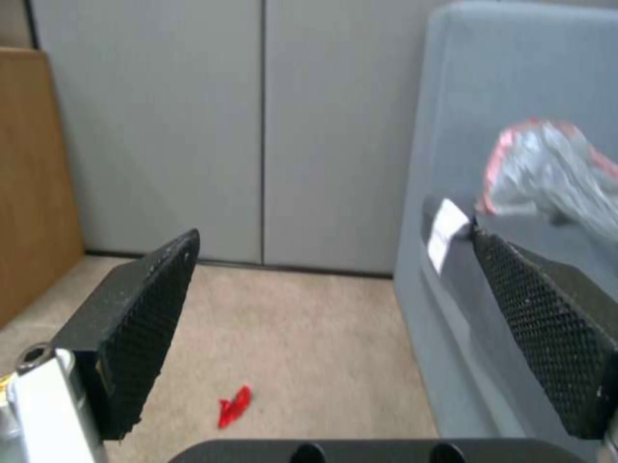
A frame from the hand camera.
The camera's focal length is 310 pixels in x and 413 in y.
Is the spot at (279, 415) out past 30 centimeters from the camera? Answer yes or no.
yes

How far off is the red scrap seen at (234, 406) from the spot at (468, 263)?
47.9 centimeters

The spot at (468, 263) is how far from the camera?
46.7 centimeters

Depth to the red scrap seen at (234, 406), please.
62.8 centimeters

distance camera the spot at (458, 210)
53.3 centimeters

Distance between the spot at (279, 415) and the spot at (519, 104) please
70.3 centimeters

Measure how far the spot at (255, 38) and the spot at (579, 334) are from each other.
86.4 centimeters

